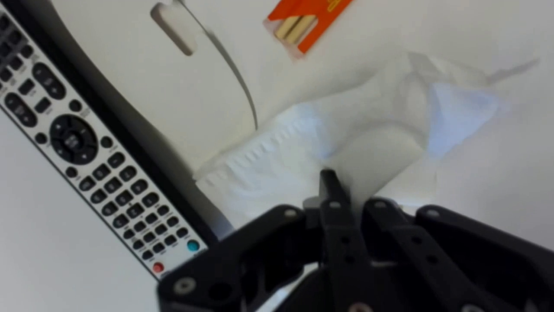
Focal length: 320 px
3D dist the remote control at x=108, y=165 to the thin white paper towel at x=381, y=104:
15.7 centimetres.
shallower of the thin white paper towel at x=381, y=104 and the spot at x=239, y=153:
The thin white paper towel at x=381, y=104.
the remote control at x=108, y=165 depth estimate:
18.8 centimetres.
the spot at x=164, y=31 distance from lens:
17.6 centimetres.
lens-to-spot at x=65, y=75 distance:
17.5 centimetres.
